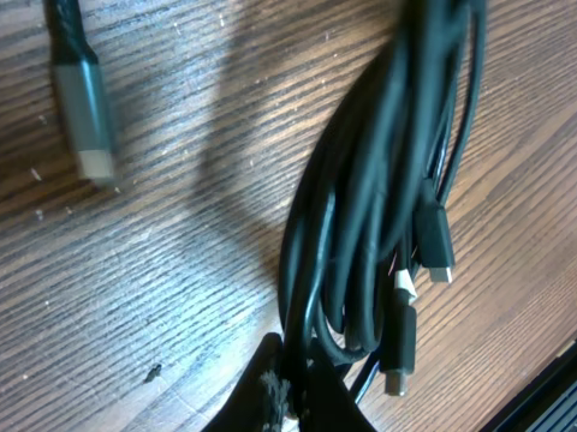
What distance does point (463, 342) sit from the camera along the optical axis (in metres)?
0.227

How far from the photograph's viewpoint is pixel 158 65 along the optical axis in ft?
0.351

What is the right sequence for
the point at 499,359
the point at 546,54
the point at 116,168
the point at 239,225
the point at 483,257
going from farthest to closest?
1. the point at 499,359
2. the point at 483,257
3. the point at 546,54
4. the point at 239,225
5. the point at 116,168

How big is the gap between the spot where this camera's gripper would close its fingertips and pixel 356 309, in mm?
19

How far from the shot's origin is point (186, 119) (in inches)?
4.53

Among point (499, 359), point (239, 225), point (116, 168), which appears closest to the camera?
point (116, 168)

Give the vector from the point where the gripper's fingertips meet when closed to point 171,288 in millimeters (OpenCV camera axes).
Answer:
(-40, -10, 35)

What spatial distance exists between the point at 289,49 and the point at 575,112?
0.573 feet

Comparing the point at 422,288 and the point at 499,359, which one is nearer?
the point at 422,288

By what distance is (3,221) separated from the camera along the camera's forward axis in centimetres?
10.2

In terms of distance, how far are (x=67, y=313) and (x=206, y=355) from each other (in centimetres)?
5.0

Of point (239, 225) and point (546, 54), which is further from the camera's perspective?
point (546, 54)

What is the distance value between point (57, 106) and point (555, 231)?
0.264 meters

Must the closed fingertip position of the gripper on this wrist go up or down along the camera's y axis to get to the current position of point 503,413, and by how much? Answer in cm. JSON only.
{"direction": "down", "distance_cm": 11.1}

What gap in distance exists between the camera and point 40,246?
0.355ft

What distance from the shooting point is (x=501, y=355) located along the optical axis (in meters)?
0.255

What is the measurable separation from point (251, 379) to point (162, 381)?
86 millimetres

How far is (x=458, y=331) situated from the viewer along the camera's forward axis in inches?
8.68

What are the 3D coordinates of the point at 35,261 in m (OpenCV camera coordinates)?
(-0.070, 0.012, 0.109)

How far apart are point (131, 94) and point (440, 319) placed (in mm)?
184

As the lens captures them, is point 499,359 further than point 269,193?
Yes

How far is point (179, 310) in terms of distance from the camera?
134mm

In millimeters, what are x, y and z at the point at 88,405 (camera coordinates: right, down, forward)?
(-66, 63, 130)

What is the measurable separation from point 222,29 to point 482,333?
0.729 ft

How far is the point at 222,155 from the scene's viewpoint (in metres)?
0.124

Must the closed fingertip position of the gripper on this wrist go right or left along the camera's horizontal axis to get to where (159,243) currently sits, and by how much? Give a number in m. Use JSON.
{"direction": "left", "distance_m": 0.042}

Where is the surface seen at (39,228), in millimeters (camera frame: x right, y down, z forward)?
(-67, 3, 107)
